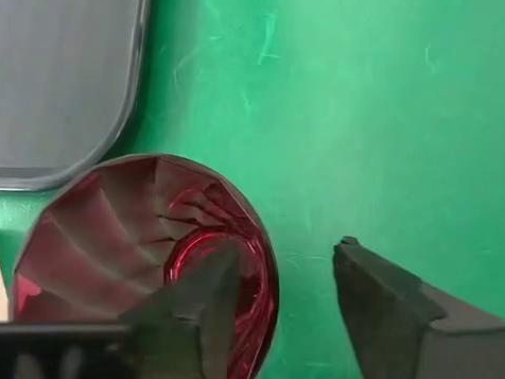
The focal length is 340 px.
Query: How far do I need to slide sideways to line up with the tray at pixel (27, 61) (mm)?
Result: Left by 172 millimeters
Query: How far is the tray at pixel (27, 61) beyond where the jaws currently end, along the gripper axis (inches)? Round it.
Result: 6 inches
